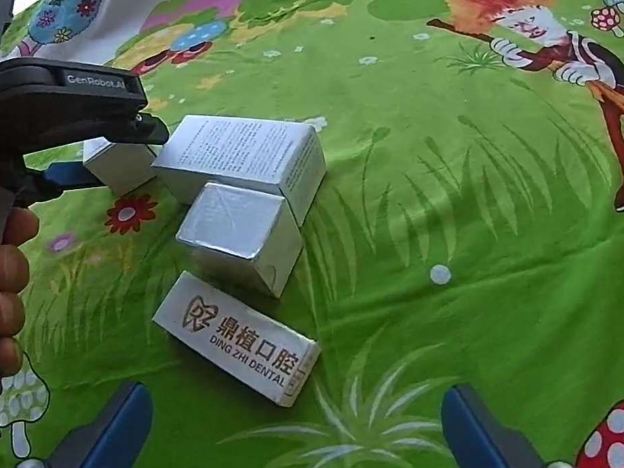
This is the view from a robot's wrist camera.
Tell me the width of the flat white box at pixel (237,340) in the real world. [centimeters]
Roughly 3.0 cm.
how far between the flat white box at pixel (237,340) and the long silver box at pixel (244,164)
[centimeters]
Approximately 8.3 cm.
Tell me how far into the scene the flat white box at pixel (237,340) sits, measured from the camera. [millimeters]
Roughly 180 mm.
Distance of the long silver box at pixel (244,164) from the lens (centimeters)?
Its depth is about 19.5 cm.
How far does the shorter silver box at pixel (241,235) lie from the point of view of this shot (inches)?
It's 6.8 in away.
